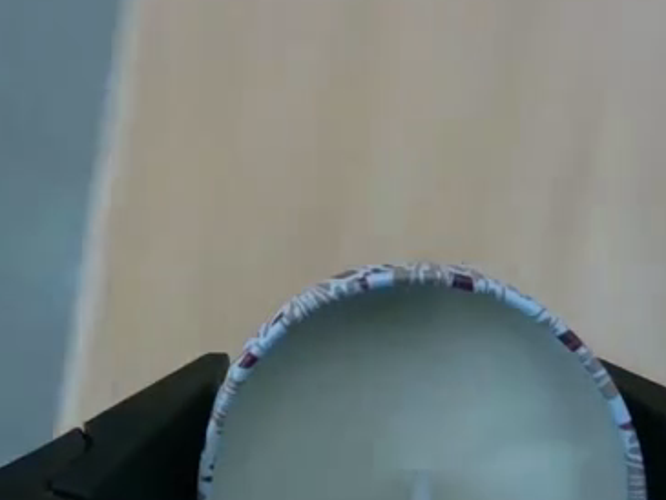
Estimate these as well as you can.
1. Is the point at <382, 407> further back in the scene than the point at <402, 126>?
no
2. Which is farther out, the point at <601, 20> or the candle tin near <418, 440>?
the point at <601, 20>
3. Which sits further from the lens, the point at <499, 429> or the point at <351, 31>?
the point at <351, 31>
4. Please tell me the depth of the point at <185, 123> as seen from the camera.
34.1 cm
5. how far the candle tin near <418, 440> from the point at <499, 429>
1.3 cm
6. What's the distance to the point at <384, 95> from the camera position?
32.7 cm
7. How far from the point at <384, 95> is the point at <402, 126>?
2.1 cm
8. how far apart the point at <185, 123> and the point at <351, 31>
10.7 cm
